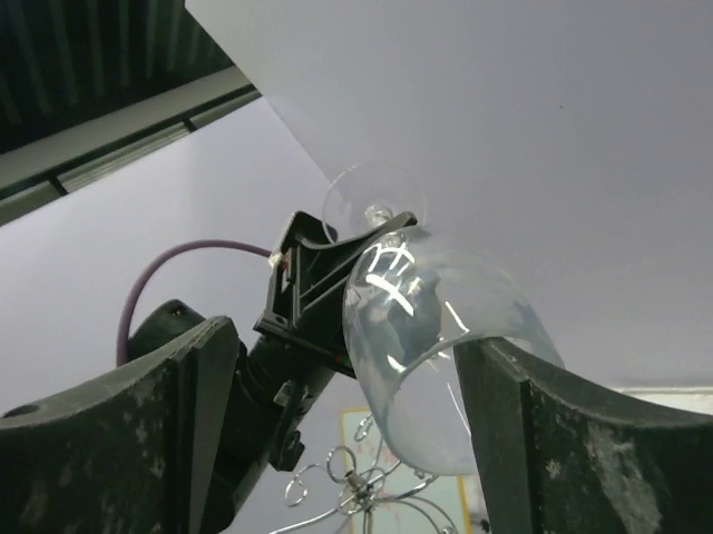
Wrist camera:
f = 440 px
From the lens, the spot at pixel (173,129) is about 112.1 inches away.
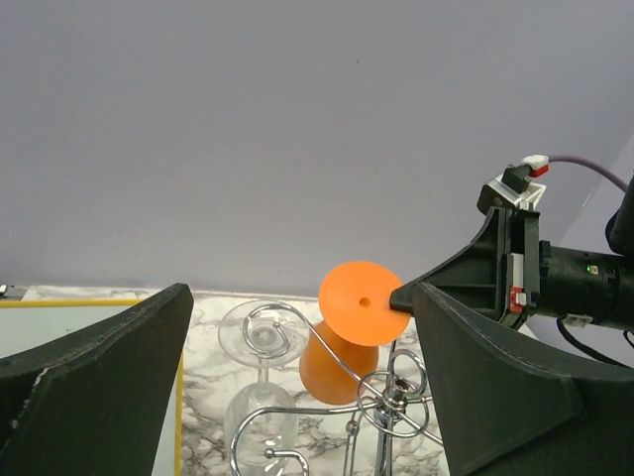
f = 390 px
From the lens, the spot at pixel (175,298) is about 5.2 inches away.
